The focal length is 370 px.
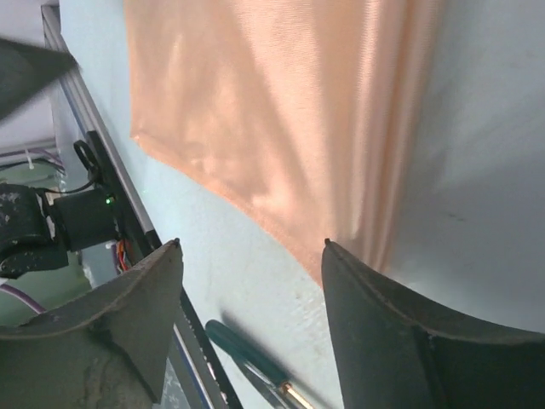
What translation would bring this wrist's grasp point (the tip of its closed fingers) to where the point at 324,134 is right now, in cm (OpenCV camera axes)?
(2.9, -4.5, 0.1)

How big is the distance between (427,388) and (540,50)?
8.2cm

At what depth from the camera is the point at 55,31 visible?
467 millimetres

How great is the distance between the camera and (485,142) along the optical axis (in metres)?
0.10

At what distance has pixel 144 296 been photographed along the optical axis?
0.10 meters

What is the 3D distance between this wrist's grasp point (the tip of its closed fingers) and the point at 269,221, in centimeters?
4.8

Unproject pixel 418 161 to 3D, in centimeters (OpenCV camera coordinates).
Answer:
(4.7, -1.4, 12.2)

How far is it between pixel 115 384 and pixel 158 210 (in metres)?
0.27

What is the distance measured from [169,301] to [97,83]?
33.7 cm

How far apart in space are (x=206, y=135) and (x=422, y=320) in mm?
180

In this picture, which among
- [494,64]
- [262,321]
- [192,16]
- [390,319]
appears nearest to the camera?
[390,319]

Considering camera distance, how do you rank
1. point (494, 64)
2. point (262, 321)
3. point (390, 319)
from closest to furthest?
point (390, 319) → point (494, 64) → point (262, 321)

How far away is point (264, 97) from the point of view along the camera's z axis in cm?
17.3

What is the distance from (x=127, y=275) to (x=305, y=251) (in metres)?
0.10

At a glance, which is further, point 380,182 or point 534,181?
point 380,182

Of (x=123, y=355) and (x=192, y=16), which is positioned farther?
(x=192, y=16)

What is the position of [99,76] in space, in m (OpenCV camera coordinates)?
(-0.178, -0.132, 0.367)

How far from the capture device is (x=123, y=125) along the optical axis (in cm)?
34.8

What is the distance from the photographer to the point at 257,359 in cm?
24.6

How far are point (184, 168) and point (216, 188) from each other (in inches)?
1.67

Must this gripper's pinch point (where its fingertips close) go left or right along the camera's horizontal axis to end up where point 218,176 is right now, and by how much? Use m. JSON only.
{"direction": "left", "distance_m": 0.025}

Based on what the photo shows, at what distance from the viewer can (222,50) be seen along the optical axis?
0.619 ft

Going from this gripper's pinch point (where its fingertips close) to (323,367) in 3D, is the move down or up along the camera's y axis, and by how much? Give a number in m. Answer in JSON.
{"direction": "down", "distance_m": 0.070}

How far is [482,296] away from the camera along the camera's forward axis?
4.62 inches

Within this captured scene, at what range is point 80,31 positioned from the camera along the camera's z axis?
378 mm

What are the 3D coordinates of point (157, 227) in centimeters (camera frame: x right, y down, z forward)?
(-11.2, 2.3, 35.1)
